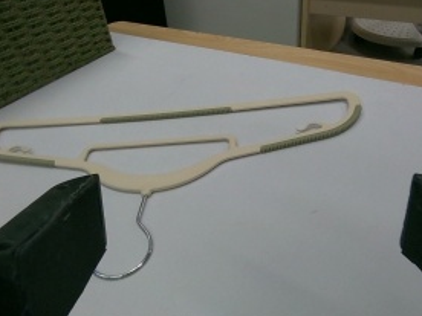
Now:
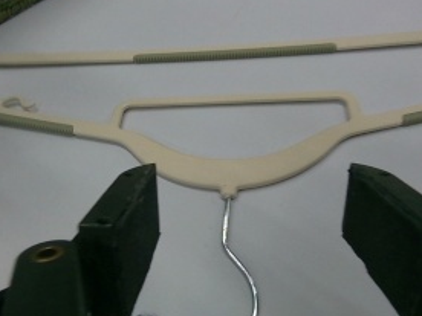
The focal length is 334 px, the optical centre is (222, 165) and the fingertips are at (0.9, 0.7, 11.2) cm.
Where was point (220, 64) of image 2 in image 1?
[157, 122]
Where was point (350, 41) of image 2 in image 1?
[241, 105]
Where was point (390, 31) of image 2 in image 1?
[269, 98]
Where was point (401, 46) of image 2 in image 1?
[273, 107]
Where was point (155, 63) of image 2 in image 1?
[113, 123]
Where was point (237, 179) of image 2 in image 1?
[151, 185]
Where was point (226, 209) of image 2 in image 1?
[142, 202]
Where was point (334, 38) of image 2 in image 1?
[232, 104]
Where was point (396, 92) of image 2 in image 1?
[263, 133]
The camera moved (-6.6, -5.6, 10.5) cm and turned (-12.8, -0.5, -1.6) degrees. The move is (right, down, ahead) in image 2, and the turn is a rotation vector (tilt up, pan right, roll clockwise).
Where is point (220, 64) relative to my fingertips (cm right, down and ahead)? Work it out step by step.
In image 1: (157, 122)
Lens distortion: small
With the camera's turn undone = (157, 122) rotated by (12.8, 0.5, 1.6) degrees = (159, 41)
Disparity in x = 159 - 220 = -61 px
Pixels from centre = 159 - 222 = -63 px
Depth = (focal length × move right - pixels from centre × move ahead) / disparity = (334 × (-6.6) - (-63) × 10.5) / (-61) = (-2204.4 - (-661.5)) / (-61) = -1542.9 / (-61) = 25.3 cm
Right of the camera = (x - centre x) × depth / focal length = (220 - 222) × 25.3 / 334 = -0.2 cm
Down from the camera = (y - centre y) × depth / focal length = (64 - 165) × 25.3 / 334 = -7.7 cm
Offset = (right, down, depth) - fingertips = (-0.2, -7.7, 25.3) - (0.9, 0.7, 11.2) = (-1.1, -8.4, 14.1) cm
Between the fingers? no
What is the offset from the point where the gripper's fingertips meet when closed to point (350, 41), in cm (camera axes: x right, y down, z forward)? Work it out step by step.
In image 1: (241, 105)
Lens distortion: small
With the camera's turn undone = (241, 105) rotated by (12.8, 0.5, 1.6) degrees = (248, 24)
Disparity in x = 248 - 350 = -102 px
Pixels from centre = 248 - 222 = 26 px
Depth = (focal length × move right - pixels from centre × move ahead) / disparity = (334 × (-6.6) - 26 × 10.5) / (-102) = (-2204.4 - 273) / (-102) = -2477.4 / (-102) = 24.3 cm
Right of the camera ≈ 9.4 cm
Down from the camera ≈ -9.1 cm
Offset = (right, down, depth) - fingertips = (9.4, -9.1, 24.3) - (0.9, 0.7, 11.2) = (8.5, -9.8, 13.1) cm
Between the fingers? no
